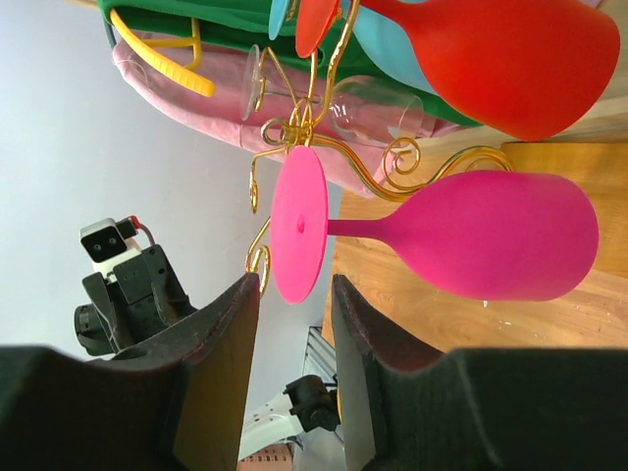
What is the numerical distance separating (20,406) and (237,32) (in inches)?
15.09

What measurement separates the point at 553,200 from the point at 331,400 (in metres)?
0.589

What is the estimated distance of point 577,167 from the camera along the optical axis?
1.267 feet

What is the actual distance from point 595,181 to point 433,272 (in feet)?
0.909

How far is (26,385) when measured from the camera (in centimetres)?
3.3

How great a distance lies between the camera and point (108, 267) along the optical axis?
1.441ft

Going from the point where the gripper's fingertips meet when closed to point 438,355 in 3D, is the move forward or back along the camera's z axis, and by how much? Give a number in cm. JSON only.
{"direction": "back", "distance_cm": 7.6}

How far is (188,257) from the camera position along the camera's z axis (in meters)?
0.892

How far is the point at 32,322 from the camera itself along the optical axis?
2.599 ft

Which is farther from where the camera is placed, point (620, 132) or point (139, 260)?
point (139, 260)

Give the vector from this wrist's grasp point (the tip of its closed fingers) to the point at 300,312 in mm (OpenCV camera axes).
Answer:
(-21, 192, 869)

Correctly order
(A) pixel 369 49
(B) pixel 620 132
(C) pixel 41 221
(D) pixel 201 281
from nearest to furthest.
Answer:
(A) pixel 369 49, (B) pixel 620 132, (C) pixel 41 221, (D) pixel 201 281

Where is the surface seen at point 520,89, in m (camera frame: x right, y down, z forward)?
(0.118, -0.081, 0.213)

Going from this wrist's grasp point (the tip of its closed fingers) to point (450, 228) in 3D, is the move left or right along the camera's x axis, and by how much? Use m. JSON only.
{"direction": "right", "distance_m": 0.078}

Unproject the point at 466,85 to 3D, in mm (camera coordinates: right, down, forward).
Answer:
(89, -84, 218)

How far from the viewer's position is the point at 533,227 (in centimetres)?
19.7

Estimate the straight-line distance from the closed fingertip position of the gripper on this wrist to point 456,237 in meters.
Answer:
0.094

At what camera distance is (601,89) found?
0.216m

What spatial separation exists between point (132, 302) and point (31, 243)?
50.4 cm

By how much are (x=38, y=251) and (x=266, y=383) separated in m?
0.613

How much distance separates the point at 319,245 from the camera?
6.11 inches

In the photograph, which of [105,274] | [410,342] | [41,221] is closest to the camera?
[410,342]

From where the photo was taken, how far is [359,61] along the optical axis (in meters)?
0.380

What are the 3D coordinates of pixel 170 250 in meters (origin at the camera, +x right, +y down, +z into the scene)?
(-0.323, 0.041, 0.873)

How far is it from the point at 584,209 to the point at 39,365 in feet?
0.808

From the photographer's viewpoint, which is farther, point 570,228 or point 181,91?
point 181,91
